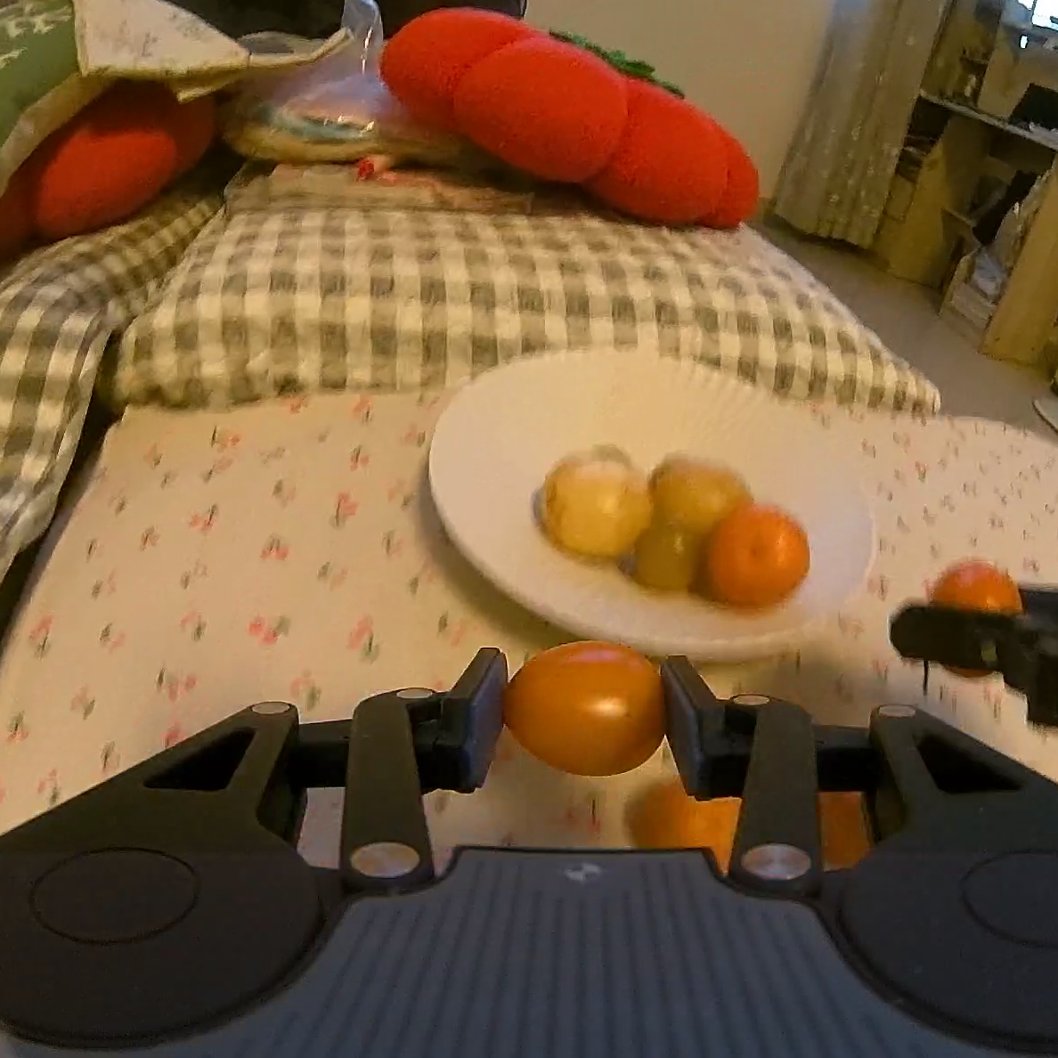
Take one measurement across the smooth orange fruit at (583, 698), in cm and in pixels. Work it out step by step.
Actual span ~ 3.0 cm
Endpoints: (583, 642), (583, 776)
Span in pixels = 776 - 642 = 134 px
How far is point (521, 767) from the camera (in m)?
0.231
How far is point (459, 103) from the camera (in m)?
0.415
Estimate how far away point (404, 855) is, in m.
0.061
